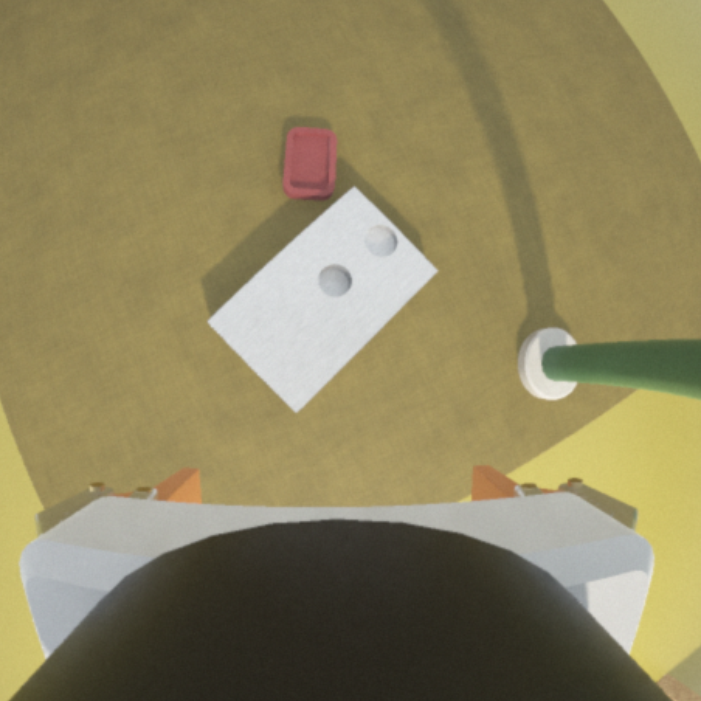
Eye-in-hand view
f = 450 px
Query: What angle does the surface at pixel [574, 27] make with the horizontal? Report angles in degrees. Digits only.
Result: 0
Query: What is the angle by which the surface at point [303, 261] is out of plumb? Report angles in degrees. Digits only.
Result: 90
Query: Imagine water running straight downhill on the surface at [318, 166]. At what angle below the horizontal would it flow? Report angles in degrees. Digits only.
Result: 0
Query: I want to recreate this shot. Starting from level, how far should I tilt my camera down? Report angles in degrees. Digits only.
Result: 81
